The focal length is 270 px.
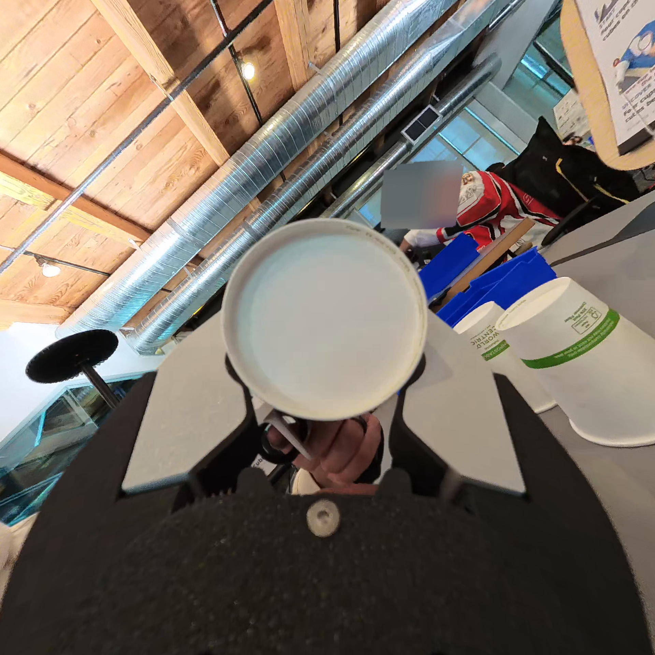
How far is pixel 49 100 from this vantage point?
1.824 metres

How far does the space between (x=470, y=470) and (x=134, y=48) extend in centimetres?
281.1

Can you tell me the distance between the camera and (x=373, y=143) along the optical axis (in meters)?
4.614

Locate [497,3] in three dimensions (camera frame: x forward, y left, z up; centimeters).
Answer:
(342.7, -212.5, 403.9)

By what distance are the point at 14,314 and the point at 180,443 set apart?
12.662ft

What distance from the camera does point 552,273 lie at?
15.89 inches

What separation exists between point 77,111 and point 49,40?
1.274ft

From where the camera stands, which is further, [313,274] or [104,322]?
[104,322]

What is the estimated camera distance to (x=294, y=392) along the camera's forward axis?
83 millimetres

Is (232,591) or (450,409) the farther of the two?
(450,409)

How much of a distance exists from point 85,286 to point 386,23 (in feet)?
13.626

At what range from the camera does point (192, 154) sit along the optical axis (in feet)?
9.316

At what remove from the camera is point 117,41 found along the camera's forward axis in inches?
72.31

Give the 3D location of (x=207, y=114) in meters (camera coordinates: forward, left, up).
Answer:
(2.624, 1.142, 2.034)

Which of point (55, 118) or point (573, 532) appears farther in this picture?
point (55, 118)

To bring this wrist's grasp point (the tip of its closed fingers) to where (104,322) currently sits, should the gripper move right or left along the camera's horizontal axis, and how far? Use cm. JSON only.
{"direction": "left", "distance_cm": 234.2}

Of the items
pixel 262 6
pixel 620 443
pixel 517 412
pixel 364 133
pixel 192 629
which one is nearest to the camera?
pixel 192 629

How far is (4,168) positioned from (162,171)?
3.920 feet

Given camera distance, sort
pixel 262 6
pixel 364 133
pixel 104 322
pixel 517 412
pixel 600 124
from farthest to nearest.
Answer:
pixel 364 133
pixel 104 322
pixel 262 6
pixel 600 124
pixel 517 412

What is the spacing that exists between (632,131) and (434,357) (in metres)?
0.383

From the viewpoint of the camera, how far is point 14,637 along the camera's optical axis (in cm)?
4.0

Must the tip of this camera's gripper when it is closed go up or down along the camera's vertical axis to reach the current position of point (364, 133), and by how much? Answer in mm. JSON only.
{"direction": "up", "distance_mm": 2428}

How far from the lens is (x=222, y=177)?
8.813 feet

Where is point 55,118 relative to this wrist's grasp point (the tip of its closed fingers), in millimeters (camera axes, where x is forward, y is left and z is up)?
(1766, 1888, 1445)

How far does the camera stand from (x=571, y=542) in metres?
0.050

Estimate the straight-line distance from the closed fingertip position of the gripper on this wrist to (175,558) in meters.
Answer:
0.112

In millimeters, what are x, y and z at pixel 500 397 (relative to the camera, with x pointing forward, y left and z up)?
(79, -50, -20)
